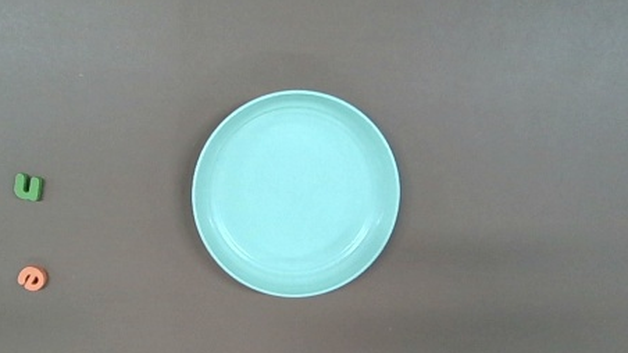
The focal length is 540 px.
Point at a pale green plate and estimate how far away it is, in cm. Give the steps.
Pixel: (296, 192)
Endpoints: (295, 90), (295, 298)
Size in pixels = 298 - 90 = 208 px
Real size: about 20.0 cm
Distance from the camera = focal length * real size / size in pixels = 540 * 20.0 / 208 = 51.9 cm
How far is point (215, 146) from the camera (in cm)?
51.0
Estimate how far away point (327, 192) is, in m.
0.533
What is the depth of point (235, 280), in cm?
55.9
